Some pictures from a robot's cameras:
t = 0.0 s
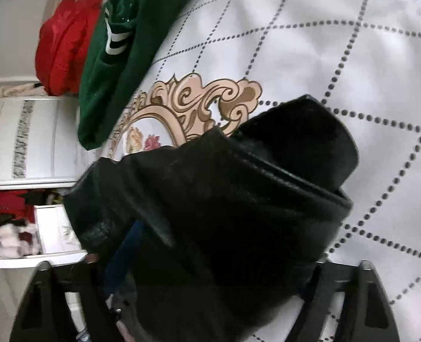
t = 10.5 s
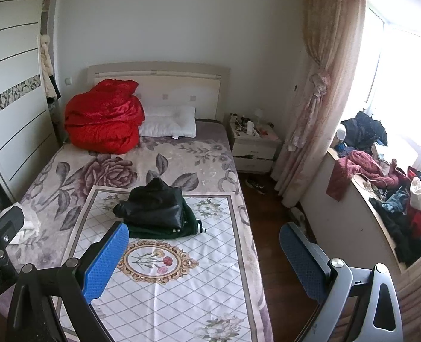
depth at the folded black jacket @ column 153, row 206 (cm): 82.0
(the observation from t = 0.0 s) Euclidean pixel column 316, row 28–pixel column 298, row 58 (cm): 2.8
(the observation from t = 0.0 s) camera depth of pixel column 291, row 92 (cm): 9.7
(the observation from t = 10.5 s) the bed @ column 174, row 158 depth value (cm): 129.2
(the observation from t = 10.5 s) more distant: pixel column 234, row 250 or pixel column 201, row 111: pixel column 201, row 111
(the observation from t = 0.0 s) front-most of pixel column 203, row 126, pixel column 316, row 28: pixel column 316, row 28
